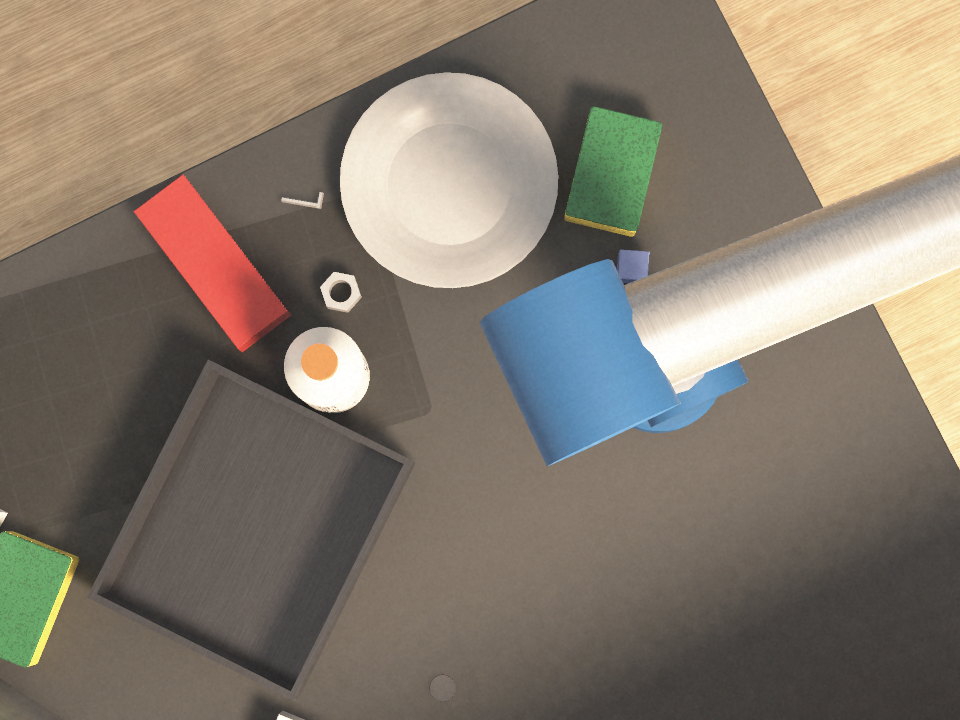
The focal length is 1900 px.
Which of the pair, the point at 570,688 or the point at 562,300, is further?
the point at 570,688

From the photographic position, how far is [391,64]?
258.3 cm

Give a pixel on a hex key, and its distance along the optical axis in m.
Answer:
(304, 202), 1.727 m

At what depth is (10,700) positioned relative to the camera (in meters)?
1.64

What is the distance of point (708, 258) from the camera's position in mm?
1159

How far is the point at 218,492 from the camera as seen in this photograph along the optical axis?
5.591 ft

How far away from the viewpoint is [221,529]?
5.581ft

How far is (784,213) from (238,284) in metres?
0.50

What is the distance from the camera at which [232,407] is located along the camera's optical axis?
5.614 feet

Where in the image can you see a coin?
(442,688)

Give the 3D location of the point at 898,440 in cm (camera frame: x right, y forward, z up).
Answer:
(37.7, 171.2, -7.2)

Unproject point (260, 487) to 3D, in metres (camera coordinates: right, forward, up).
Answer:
(-0.197, 1.705, -0.114)

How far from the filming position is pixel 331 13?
2.59 metres

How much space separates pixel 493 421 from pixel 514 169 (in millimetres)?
230

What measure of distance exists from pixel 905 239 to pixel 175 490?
77.5 centimetres

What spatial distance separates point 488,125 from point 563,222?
0.366ft

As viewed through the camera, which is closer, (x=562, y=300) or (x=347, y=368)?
(x=562, y=300)

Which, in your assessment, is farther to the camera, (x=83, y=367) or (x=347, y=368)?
(x=83, y=367)

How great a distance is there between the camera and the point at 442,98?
172.6 centimetres
